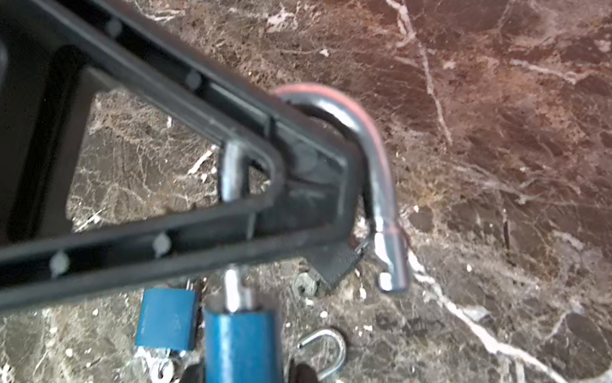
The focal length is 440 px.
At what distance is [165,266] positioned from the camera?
6.7 centimetres

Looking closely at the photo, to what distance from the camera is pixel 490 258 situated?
0.300 metres

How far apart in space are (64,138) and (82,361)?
315 millimetres

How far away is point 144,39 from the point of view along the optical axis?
2.70 inches

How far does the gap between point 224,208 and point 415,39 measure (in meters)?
0.334

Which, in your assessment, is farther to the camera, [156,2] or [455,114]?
[156,2]

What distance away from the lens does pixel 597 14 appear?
0.335m

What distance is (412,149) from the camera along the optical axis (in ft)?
1.101

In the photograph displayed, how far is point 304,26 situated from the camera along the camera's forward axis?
1.310ft

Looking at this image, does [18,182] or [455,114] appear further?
[455,114]

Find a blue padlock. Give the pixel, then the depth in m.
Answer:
(243, 382), 0.073 m

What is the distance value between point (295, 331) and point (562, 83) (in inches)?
9.49

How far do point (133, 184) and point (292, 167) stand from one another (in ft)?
1.155

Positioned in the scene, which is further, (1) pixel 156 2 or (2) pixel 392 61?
(1) pixel 156 2

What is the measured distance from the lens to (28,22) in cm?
6.6

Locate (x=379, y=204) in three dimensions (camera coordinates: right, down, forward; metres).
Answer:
(0.012, 0.002, 0.081)

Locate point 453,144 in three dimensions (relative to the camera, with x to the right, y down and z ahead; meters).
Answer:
(0.101, -0.033, 0.329)

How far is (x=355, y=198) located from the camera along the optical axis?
74 mm
